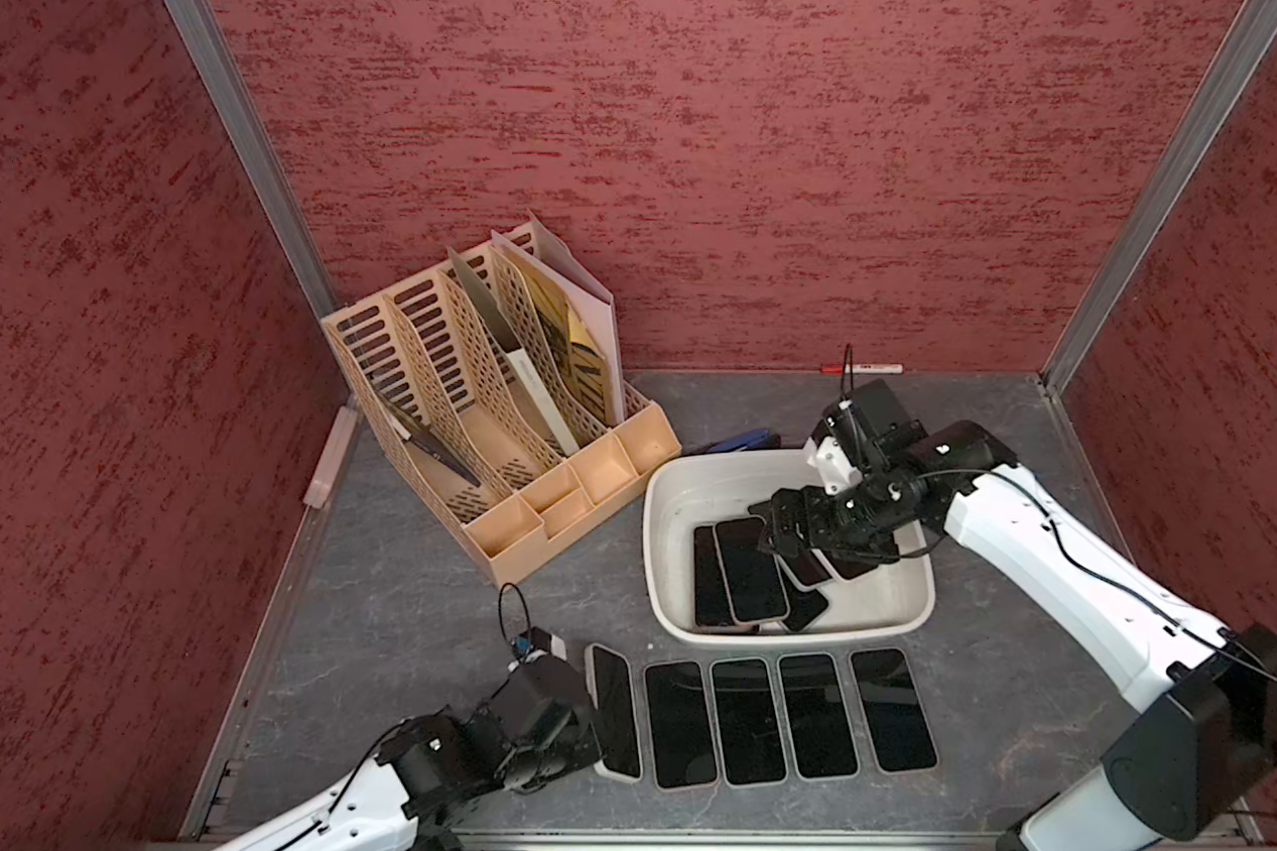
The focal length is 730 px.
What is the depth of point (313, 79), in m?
0.891
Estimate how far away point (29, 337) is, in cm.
63.3
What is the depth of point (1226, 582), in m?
0.896
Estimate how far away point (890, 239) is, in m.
1.068
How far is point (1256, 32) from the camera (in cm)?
82.5
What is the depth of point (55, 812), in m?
0.664
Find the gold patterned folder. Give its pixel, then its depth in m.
(585, 339), 0.927 m
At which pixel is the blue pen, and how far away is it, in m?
(760, 437), 1.124 m
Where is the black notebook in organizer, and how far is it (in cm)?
(422, 435), 112.5 cm
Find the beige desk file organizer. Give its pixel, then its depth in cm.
(477, 365), 107.4 cm
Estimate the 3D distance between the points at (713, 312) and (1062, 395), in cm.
63.1
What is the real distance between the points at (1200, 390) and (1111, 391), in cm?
19.4
